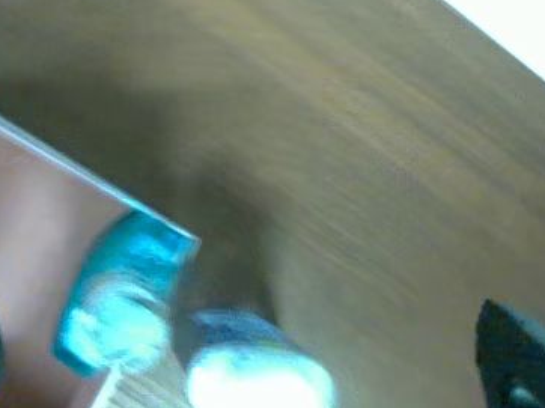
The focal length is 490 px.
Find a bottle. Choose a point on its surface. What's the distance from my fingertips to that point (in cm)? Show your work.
Where the fingertips would meet: at (220, 334), depth ~ 9.5 cm
Bottle: at (113, 327), depth ~ 22.2 cm
Forward = object depth - fingertip depth = 22.2 - 9.5 = 12.7 cm
Right of the fingertips ~ -4.9 cm
Down from the fingertips ~ 4.4 cm
Straight-line distance = sqrt(forward**2 + right**2 + down**2) = sqrt(12.7**2 + (-4.9)**2 + 4.4**2) = 14.3 cm
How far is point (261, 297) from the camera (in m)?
0.370
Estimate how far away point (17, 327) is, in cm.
33.2
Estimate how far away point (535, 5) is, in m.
0.381
